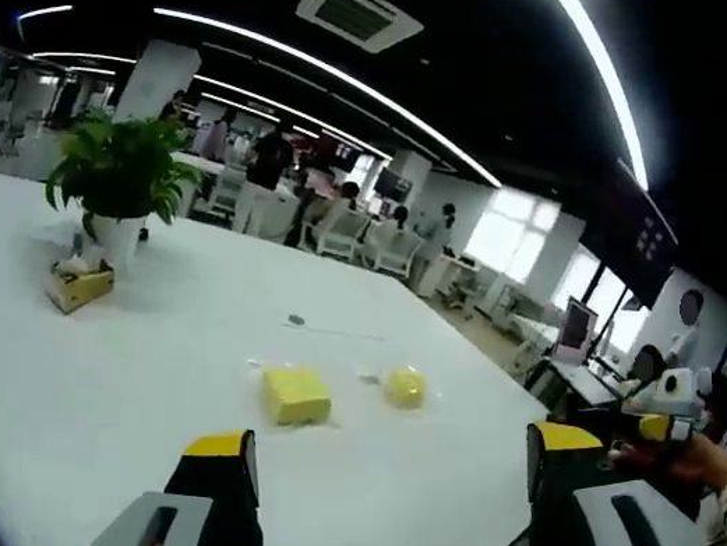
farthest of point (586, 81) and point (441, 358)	point (586, 81)
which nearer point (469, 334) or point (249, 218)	point (249, 218)
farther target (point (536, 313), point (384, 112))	point (384, 112)
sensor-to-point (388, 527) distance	0.25 m
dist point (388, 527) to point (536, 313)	5.10 m
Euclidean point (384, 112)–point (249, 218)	3.77 m
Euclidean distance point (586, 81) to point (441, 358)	2.64 m
